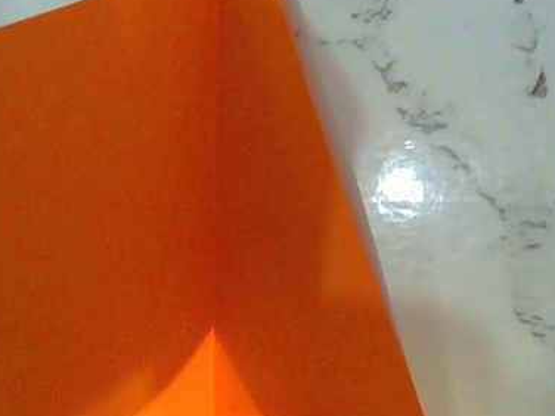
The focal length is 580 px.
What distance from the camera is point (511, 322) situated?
0.07 meters

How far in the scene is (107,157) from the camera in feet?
0.27

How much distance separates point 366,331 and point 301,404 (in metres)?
0.02

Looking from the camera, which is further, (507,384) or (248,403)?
(248,403)

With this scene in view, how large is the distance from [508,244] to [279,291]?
0.116ft

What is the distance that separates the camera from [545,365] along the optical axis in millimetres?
66

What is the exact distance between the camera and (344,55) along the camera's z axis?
0.08 metres

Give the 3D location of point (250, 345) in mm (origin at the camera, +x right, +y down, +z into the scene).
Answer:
(-4, 23, 94)

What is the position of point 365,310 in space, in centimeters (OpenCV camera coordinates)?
(1.2, 1.4, 7.9)

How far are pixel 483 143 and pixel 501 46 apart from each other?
0.037 ft

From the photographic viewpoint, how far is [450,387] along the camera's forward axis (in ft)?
0.24

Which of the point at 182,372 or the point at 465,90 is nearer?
the point at 465,90

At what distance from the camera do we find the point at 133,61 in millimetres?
84

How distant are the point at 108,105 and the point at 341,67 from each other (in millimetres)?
33

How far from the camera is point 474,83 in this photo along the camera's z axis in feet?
0.22

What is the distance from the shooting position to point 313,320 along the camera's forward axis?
0.277 feet

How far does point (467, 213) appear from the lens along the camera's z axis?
71 millimetres

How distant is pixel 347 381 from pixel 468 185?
32 millimetres

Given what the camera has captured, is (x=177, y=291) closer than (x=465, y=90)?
No

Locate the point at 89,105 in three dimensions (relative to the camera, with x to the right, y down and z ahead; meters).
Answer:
(-0.025, -0.014, 0.081)

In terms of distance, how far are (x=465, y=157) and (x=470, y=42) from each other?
0.01 meters
